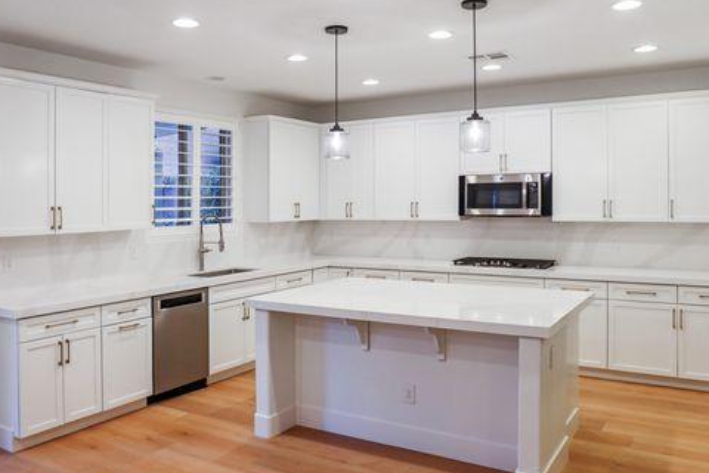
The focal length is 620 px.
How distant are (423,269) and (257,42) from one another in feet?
8.70

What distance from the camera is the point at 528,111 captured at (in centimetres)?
555

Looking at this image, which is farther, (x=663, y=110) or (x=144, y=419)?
(x=663, y=110)

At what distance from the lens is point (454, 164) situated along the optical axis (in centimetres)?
595

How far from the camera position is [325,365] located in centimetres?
394

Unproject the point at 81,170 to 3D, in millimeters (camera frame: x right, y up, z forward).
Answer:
(-1896, 457, 4207)

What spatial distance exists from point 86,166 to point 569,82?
13.8ft

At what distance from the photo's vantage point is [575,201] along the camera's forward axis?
5.42 metres

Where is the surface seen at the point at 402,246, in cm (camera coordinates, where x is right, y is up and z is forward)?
(51, -10, 663)

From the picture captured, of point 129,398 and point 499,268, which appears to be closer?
point 129,398

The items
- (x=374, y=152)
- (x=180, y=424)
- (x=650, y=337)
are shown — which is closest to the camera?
(x=180, y=424)

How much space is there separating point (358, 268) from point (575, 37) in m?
2.96

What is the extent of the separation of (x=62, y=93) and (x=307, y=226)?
3408 mm

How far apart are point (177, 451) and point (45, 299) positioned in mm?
1302

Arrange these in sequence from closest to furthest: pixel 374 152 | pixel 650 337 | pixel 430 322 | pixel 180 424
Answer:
pixel 430 322, pixel 180 424, pixel 650 337, pixel 374 152

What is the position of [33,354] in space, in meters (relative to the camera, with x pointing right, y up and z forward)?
(-1.91, -0.70, 3.62)

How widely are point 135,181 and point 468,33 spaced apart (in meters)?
2.65

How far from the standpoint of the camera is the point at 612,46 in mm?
4424

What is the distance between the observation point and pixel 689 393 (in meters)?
4.80

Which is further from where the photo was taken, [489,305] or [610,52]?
[610,52]

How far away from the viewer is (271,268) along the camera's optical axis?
572 cm

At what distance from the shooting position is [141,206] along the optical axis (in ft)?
15.3

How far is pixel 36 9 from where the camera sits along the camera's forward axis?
3.36m
